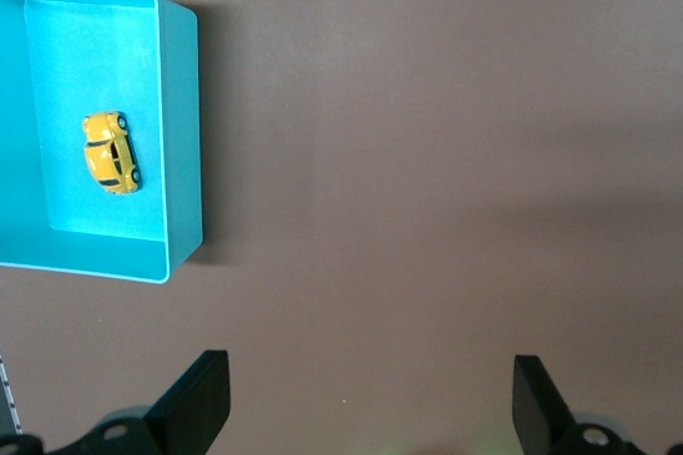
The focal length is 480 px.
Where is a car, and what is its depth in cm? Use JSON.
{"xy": [111, 152], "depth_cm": 59.4}
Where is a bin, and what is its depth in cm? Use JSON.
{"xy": [182, 134], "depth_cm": 56.1}
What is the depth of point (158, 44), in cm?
49.1
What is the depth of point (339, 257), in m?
0.64
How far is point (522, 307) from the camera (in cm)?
63.5
